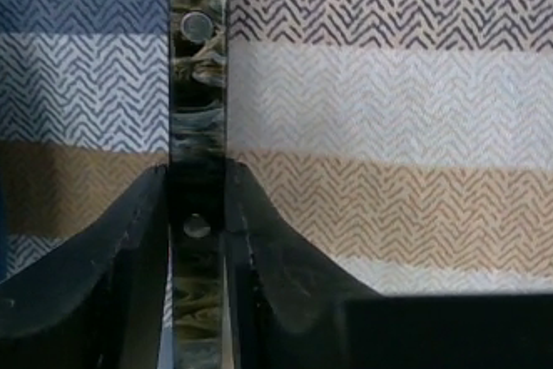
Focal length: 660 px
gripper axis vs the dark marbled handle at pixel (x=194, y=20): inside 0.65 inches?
No
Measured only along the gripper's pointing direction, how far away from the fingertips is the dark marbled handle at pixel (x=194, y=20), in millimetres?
About 12 millimetres, forward only.
